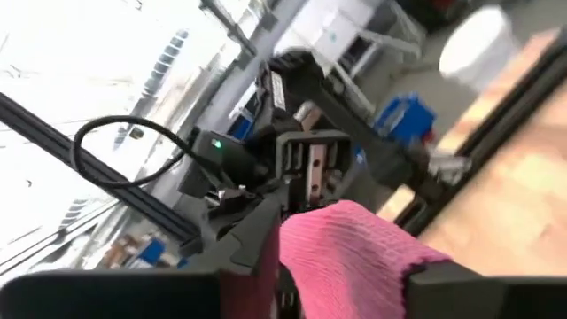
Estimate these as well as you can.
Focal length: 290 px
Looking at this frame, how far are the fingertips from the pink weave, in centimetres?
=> Distance is 2.4 cm.
